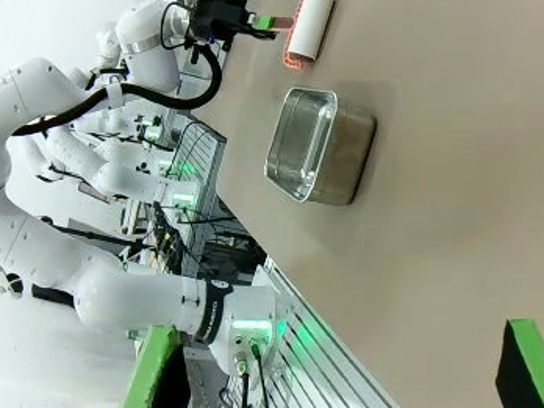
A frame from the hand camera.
> What's the distance to the surface at [194, 260] from the camera position? Give it in meters.
Around 2.202 m.
> Is the surface at [299, 268] at a shallower depth than the surface at [282, 0]?
Yes.
> Give me the depth of the surface at [83, 7]. Give it in meters.
Around 3.866 m.
> Is the surface at [36, 239] at a shallower depth than the surface at [200, 225]?
Yes.
> Now find how far the surface at [83, 7] is from the surface at [299, 268]. Give it in meters.
Around 3.783 m.
> The surface at [247, 322] — depth? Give it in meters.
Around 1.082 m.
> Estimate the real-world distance between the surface at [282, 0] and the surface at [247, 322]. Give it in meters.
Around 0.640 m.
